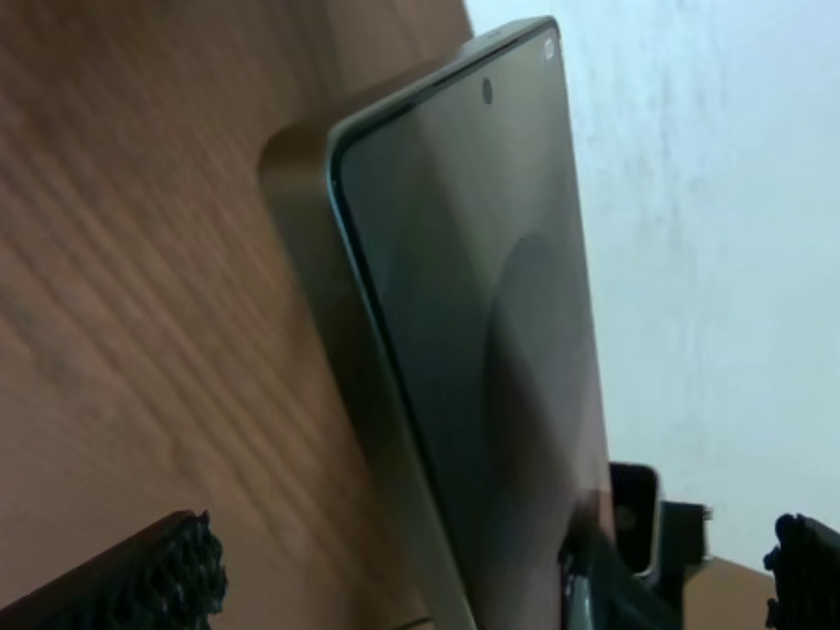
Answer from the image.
The Euclidean distance from the gripper fingertips to the phone at (420, 184) is 59 mm.
